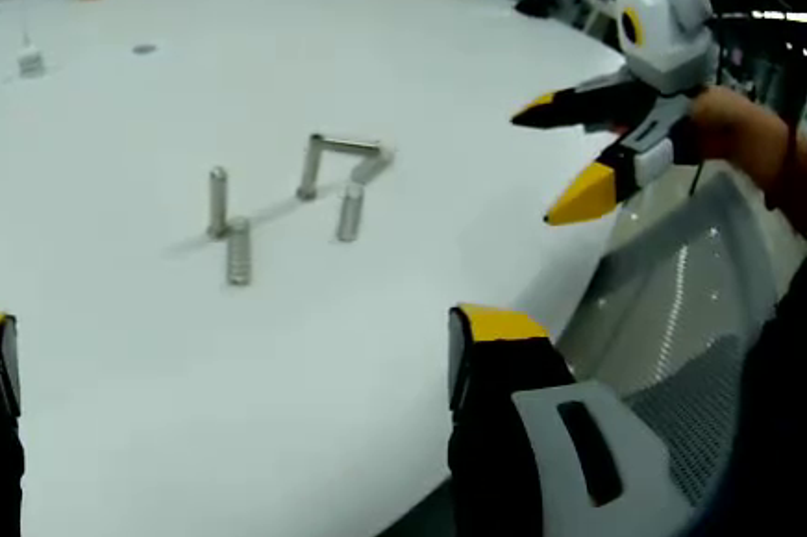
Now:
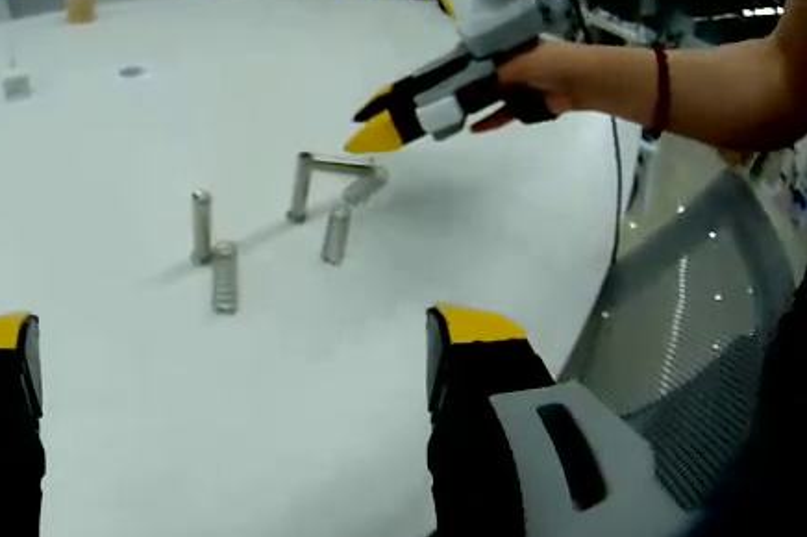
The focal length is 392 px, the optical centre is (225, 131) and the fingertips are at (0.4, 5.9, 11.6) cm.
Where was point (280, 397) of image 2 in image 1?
[291, 366]
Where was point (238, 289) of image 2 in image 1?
[251, 263]
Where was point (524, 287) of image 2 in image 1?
[525, 272]
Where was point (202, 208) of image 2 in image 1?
[219, 185]
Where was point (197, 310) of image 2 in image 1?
[210, 282]
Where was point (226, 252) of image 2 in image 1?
[240, 227]
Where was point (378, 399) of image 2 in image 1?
[385, 374]
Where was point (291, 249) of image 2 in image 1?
[303, 225]
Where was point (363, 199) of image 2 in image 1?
[370, 178]
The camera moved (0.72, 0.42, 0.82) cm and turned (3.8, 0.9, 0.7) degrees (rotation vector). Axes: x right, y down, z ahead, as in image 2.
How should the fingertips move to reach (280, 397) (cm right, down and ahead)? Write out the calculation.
Match in image 1: (291, 366)
Lens distortion: too large to triangulate
Estimated depth ≈ 17.3 cm
Right of the camera ≈ 2.9 cm
Down from the camera ≈ 14.2 cm
Offset = (right, down, depth) − fingertips = (2.9, 14.2, 17.3) − (0.4, 5.9, 11.6) = (2.5, 8.3, 5.7) cm
Between the fingers? no
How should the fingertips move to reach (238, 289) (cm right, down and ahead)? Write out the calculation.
Match in image 1: (251, 263)
Lens distortion: too large to triangulate
Estimated depth ≈ 23.9 cm
Right of the camera ≈ 0.8 cm
Down from the camera ≈ 10.2 cm
Offset = (right, down, depth) − fingertips = (0.8, 10.2, 23.9) − (0.4, 5.9, 11.6) = (0.4, 4.3, 12.3) cm
Between the fingers? no
